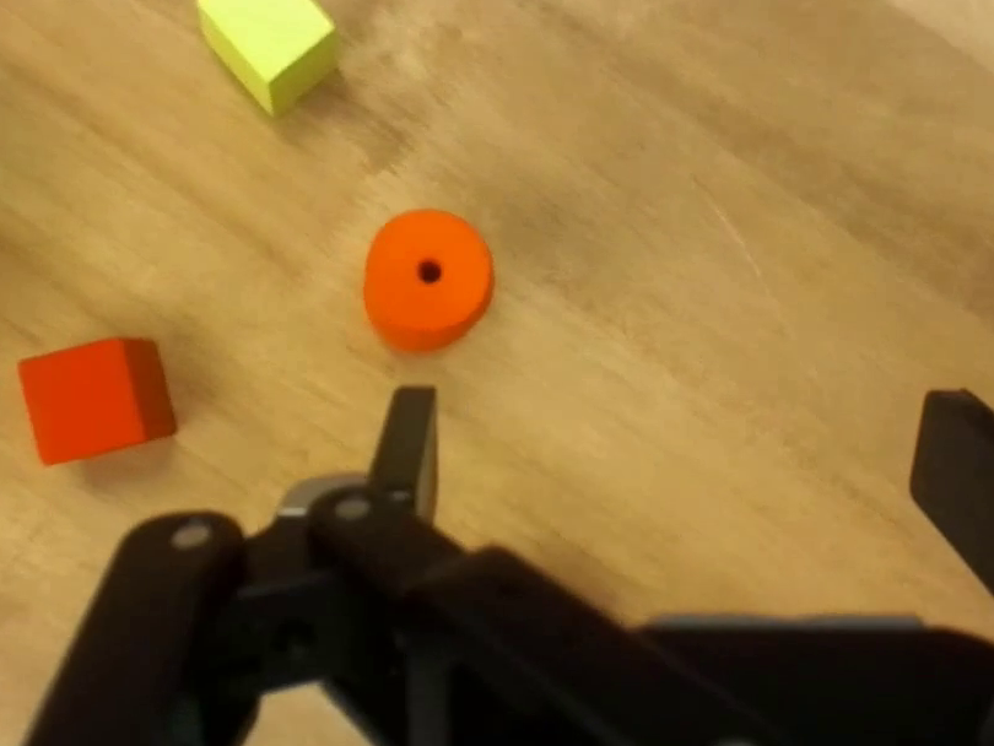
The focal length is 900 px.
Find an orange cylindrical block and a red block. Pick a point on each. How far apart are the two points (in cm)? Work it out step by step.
Orange cylindrical block: at (427, 280), depth: about 26.7 cm
Red block: at (96, 400), depth: about 26.8 cm
Gap across the image: about 10.5 cm
Depth gap = 26.8 - 26.7 = 0.1 cm
Distance = sqrt(gap across the image^2 + depth gap^2) = sqrt(10.5^2 + 0.1^2) = 10.5 cm
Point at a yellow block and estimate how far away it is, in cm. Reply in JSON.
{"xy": [270, 32], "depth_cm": 27.5}
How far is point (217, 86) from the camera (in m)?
0.302
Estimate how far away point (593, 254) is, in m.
0.304
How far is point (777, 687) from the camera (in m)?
0.087
